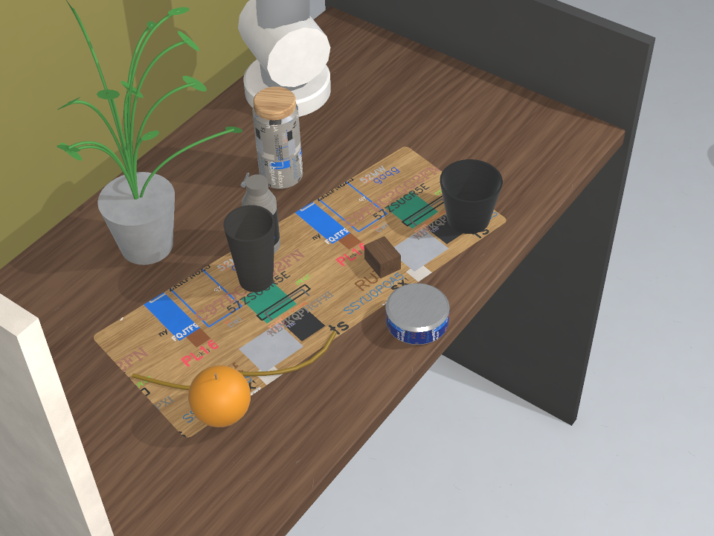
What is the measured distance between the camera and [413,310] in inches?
60.28

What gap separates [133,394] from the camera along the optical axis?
1.492m

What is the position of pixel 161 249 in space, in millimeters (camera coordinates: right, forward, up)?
(-275, 1631, 27)

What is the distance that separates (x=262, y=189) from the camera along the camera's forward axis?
1.570m

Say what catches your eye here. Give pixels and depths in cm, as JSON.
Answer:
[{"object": "jar", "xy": [277, 137], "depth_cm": 166.1}]

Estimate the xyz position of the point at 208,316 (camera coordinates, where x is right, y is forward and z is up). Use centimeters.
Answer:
(-20.2, 157.7, -6.6)

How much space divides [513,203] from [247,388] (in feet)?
1.715

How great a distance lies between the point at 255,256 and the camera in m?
1.542

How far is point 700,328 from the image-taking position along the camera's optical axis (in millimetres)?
2573

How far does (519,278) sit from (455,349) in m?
0.339

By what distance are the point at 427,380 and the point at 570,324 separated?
1.341 ft

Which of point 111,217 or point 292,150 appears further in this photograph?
point 292,150

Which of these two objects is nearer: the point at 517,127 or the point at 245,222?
the point at 245,222

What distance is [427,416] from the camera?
2.428 metres

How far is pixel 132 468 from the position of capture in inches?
55.74

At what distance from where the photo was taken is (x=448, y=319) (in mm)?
1550

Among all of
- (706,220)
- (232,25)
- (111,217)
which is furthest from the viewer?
(706,220)

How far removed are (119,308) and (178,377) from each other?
152 millimetres
